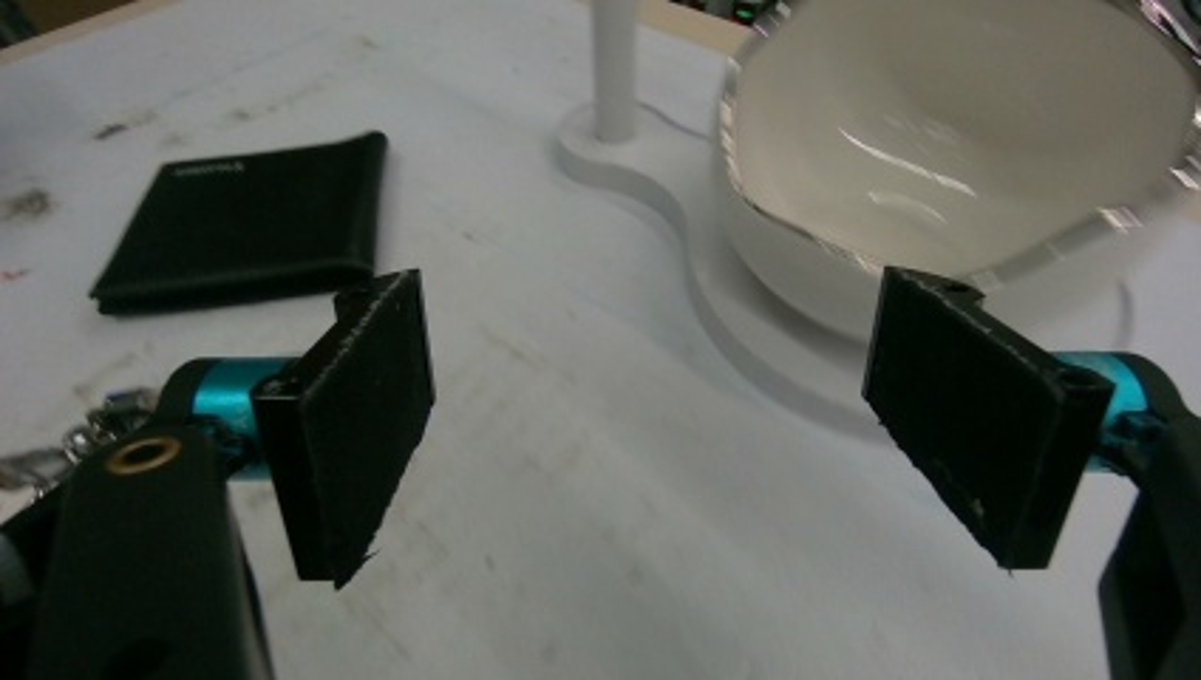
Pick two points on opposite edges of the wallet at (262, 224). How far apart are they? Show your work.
Actual size ~ 11.2 cm
Opposite edges: (116, 246), (376, 208)
Apparent size = sqrt((376 - 116)**2 + (246 - 208)**2) = 263 px
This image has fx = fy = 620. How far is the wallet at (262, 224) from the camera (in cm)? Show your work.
Distance = focal length * actual size / apparent size = 620 * 11.2 / 263 = 26.4 cm
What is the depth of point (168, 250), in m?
0.262
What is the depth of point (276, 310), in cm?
25.8
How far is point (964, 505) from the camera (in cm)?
8.6
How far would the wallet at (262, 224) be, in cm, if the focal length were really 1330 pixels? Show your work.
Distance = focal length * actual size / apparent size = 1330 * 11.2 / 263 = 56.6 cm
